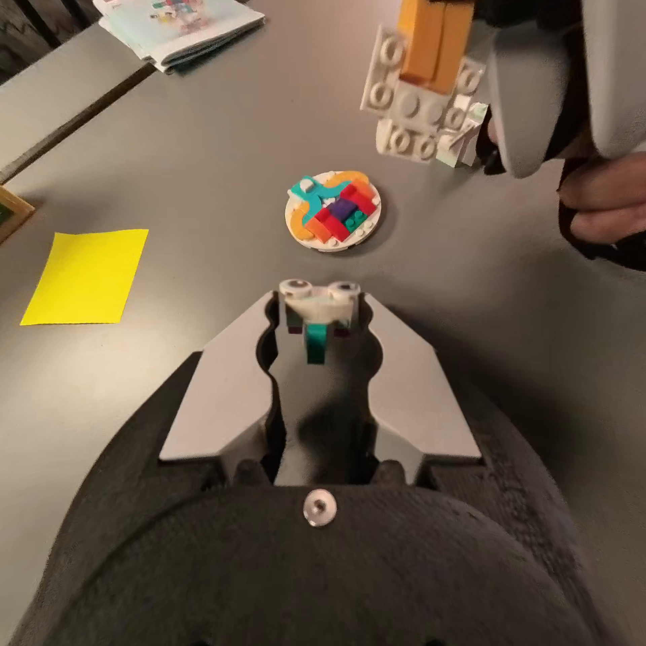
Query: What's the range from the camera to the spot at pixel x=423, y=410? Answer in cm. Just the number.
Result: 7.3
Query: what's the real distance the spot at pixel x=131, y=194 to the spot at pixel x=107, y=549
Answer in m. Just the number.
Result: 0.260
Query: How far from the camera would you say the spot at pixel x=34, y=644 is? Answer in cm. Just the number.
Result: 3.9
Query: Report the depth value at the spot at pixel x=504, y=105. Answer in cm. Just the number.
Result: 9.5
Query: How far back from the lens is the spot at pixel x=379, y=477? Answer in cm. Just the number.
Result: 5.8
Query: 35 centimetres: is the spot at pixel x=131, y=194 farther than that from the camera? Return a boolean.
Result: false
